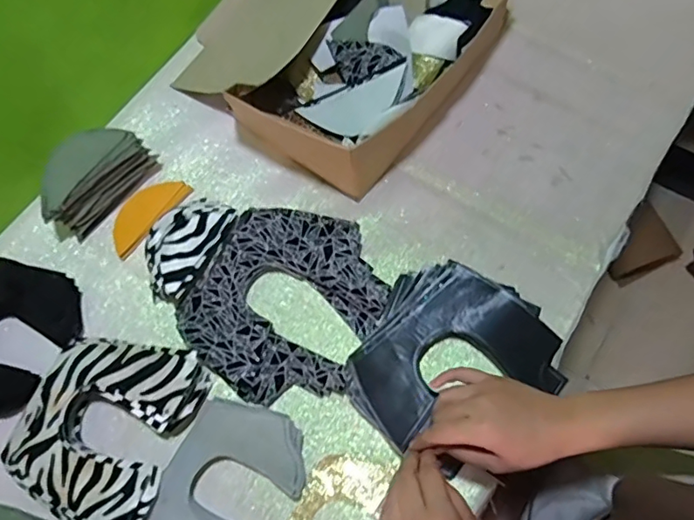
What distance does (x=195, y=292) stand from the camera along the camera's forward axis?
1.831 feet

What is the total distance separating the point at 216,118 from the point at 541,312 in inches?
17.81

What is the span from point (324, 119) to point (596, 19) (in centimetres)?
41.8

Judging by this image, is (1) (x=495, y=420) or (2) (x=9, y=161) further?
(2) (x=9, y=161)

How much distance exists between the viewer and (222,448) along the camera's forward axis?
1.646ft

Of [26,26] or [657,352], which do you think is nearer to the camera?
[26,26]

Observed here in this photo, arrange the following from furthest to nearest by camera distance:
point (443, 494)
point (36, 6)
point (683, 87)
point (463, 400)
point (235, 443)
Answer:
1. point (683, 87)
2. point (36, 6)
3. point (235, 443)
4. point (463, 400)
5. point (443, 494)

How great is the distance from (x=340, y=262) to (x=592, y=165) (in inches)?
12.73

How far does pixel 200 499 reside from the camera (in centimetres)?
50.9

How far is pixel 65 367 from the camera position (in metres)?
0.519

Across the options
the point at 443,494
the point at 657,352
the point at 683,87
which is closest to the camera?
the point at 443,494

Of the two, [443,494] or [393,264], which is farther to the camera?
[393,264]

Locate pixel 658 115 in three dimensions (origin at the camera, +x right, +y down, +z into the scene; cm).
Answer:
(38.7, -17.9, 63.2)

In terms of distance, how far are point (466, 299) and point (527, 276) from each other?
0.089 metres

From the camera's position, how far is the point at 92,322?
1.924 ft

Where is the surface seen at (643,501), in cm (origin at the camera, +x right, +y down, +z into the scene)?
(18.7, 15.2, 32.2)

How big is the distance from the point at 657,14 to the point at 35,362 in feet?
2.839

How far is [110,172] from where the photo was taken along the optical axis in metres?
0.596

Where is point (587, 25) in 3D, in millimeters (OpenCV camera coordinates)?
(332, -324, 711)

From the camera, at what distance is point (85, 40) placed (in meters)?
0.619

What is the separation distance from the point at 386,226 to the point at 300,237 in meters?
0.100

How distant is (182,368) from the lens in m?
0.513

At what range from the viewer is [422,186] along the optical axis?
618 millimetres
